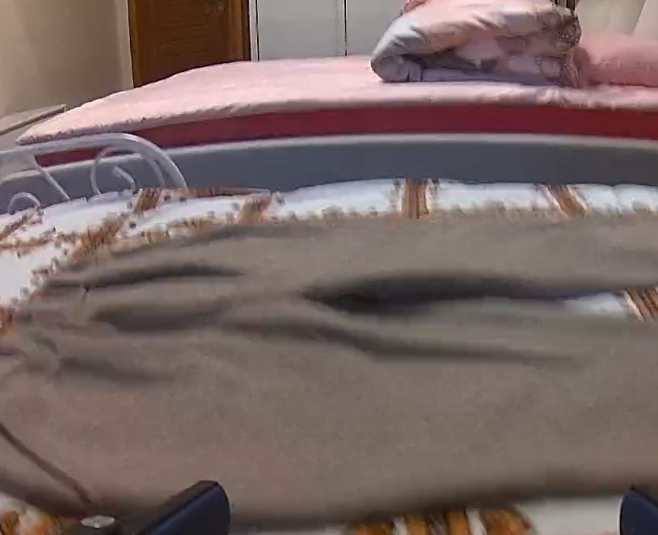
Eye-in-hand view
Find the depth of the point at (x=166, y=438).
0.333 m.

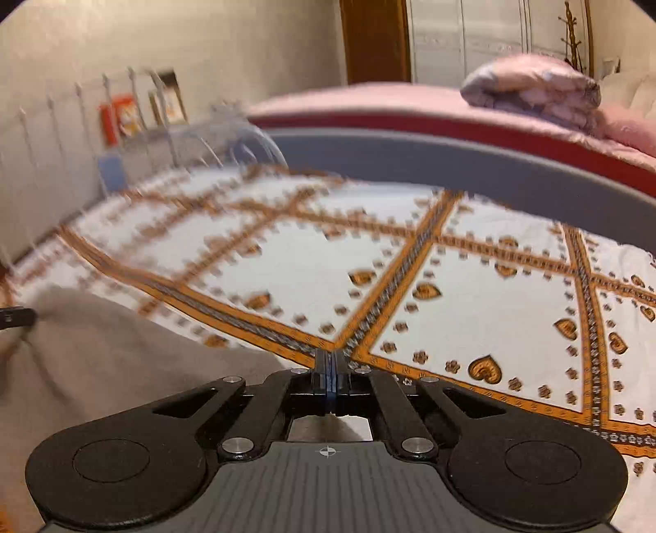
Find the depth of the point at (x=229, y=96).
2.278 m.

